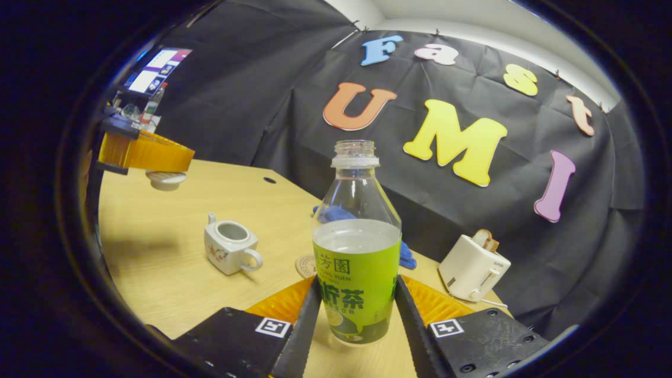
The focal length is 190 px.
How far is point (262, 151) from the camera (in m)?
1.020
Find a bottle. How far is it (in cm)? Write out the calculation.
Pixel: (358, 223)
Opposite edges: (313, 243), (400, 243)
Apparent size = 400 - 313 = 87 px
Real size ≈ 5.5 cm
Depth = focal length · real size / apparent size = 190 · 5.5 / 87 = 12.0 cm
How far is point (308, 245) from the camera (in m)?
0.405
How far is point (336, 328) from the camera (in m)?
0.122
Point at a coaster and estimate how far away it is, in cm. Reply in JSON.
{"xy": [305, 262], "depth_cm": 31.9}
